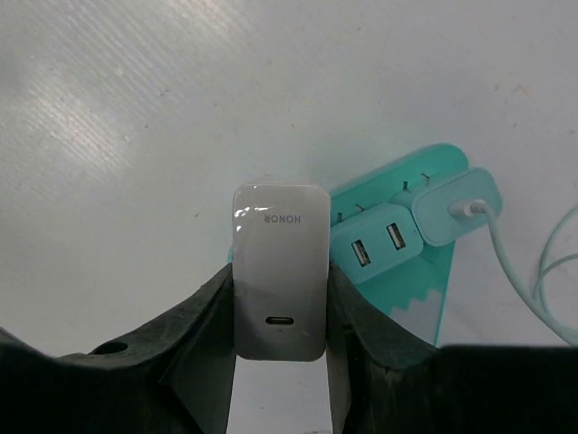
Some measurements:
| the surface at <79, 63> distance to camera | 23.2 centimetres |
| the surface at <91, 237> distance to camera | 25.4 centimetres |
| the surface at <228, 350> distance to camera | 11.9 centimetres |
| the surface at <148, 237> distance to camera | 25.8 centimetres |
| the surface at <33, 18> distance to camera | 22.5 centimetres |
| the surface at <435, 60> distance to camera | 25.1 centimetres |
